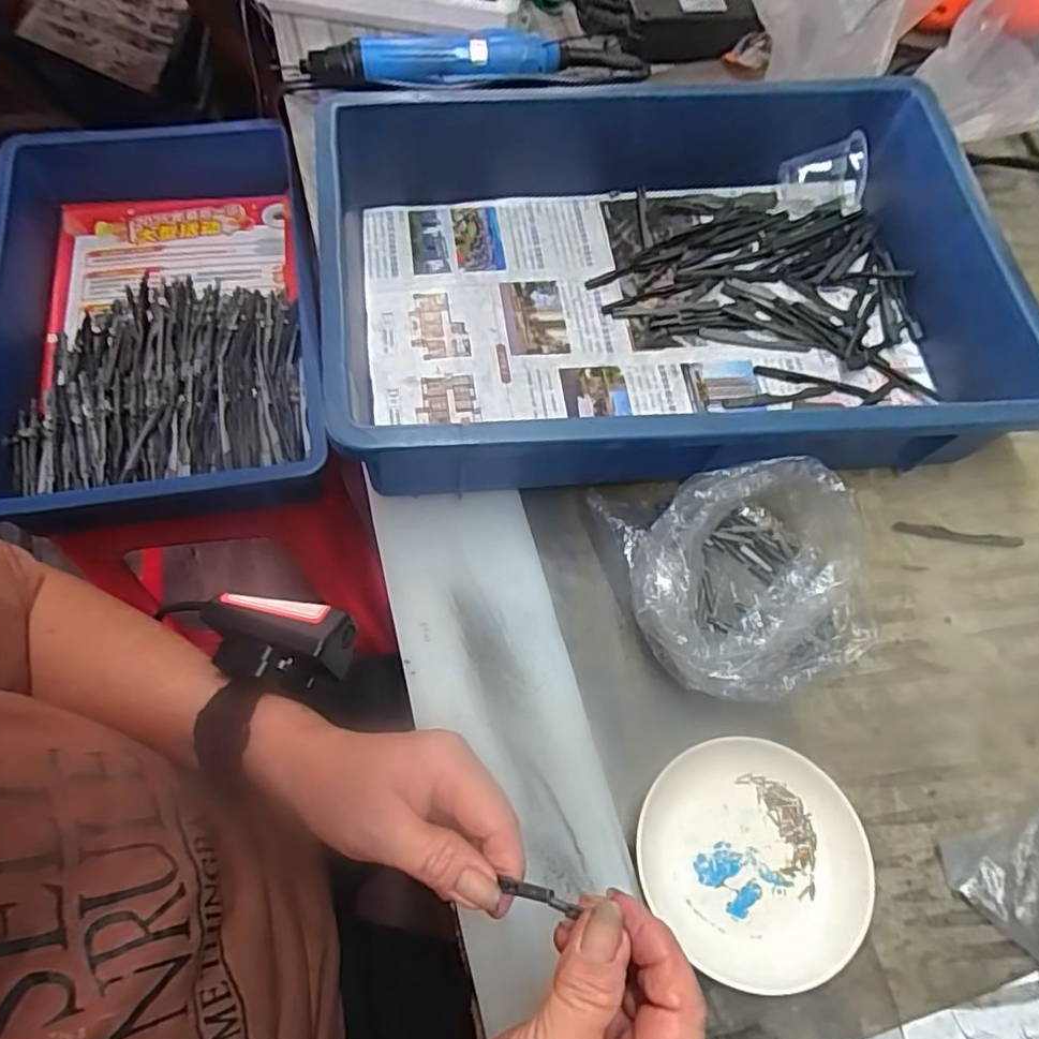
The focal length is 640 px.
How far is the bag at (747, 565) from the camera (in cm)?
37.1
